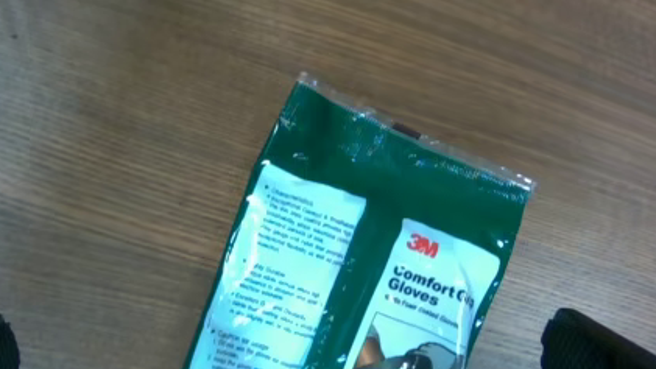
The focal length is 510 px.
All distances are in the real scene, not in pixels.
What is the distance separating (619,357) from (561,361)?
1.2 centimetres

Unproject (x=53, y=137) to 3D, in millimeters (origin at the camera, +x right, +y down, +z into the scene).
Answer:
(-123, -21, 214)

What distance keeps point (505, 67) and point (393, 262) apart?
0.127m

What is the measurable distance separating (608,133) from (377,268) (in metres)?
0.164

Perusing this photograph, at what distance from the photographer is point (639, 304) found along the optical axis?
304mm

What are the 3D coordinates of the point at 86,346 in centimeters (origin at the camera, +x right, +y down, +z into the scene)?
(-10.7, 7.2, 21.7)

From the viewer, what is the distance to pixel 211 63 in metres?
0.236

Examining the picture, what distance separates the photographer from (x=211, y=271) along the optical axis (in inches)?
9.21

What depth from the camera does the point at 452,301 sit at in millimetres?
253

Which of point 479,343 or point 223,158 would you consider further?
point 479,343

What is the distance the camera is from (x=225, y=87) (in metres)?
0.238

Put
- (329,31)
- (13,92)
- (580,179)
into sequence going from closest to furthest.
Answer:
(13,92) < (329,31) < (580,179)

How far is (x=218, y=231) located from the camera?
9.27 inches

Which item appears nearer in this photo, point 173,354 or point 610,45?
point 173,354

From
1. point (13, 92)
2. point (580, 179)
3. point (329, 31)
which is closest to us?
point (13, 92)

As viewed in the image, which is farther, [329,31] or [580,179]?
[580,179]

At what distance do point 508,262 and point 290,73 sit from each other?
0.500 ft

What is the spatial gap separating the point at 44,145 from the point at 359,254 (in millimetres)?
151

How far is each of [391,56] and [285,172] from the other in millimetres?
85

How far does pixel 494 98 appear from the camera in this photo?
0.281 metres

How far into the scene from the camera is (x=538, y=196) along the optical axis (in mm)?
287

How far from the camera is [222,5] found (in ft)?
0.780

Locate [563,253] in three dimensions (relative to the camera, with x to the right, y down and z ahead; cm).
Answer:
(12.8, 3.7, 29.0)
